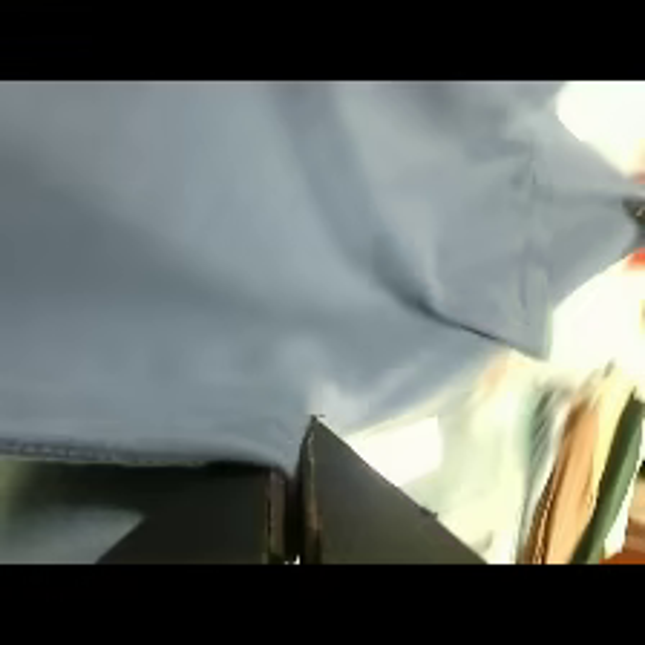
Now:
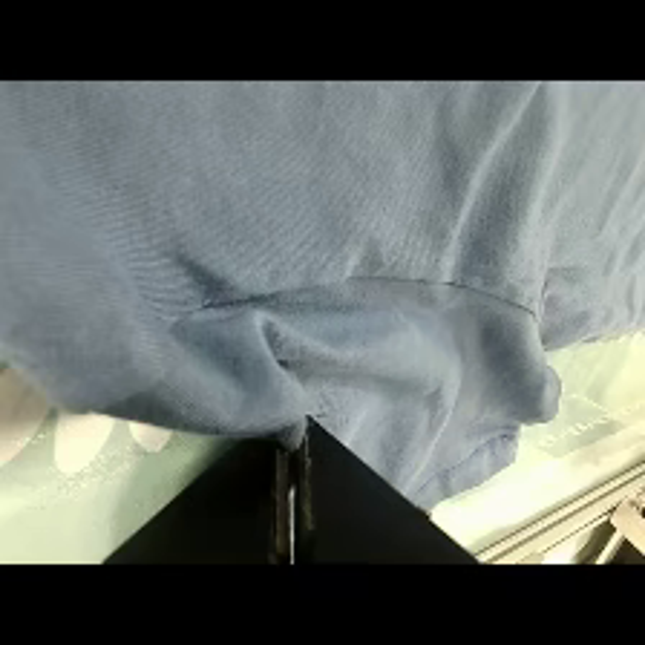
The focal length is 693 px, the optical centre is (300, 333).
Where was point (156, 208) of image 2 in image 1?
out of view
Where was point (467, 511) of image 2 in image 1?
out of view
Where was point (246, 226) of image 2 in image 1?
out of view
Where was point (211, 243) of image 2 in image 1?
out of view
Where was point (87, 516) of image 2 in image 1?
out of view
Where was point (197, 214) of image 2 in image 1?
out of view
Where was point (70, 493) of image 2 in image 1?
out of view
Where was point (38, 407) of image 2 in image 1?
out of view
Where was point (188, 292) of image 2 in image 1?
out of view
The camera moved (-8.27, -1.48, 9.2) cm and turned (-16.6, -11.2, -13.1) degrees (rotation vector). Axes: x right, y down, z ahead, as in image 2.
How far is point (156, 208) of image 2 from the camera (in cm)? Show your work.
Same point in image 1: out of view, so can't triangulate
Depth by eye ≈ 12.8 cm
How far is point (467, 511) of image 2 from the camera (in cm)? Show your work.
Same point in image 1: out of view, so can't triangulate
Depth by eye ≈ 34.2 cm
